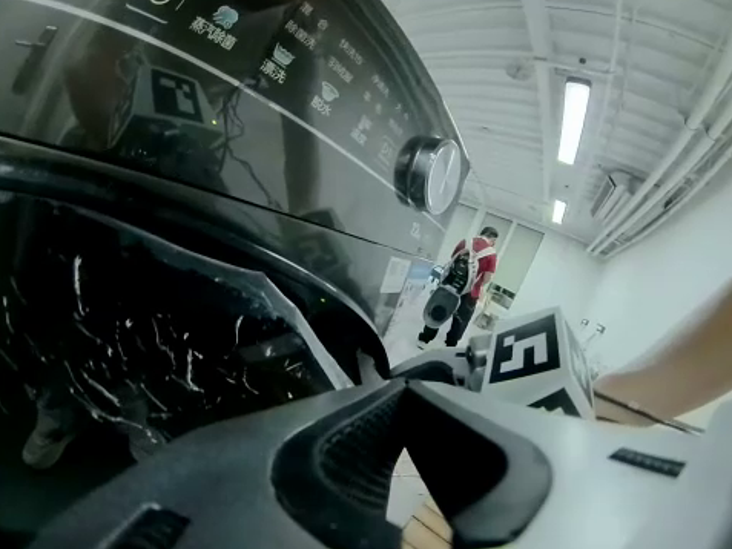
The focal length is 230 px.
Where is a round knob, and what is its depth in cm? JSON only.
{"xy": [427, 175], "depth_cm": 16.4}
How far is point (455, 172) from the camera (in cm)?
19.8
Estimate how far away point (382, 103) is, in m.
0.122
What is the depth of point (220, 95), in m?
0.060
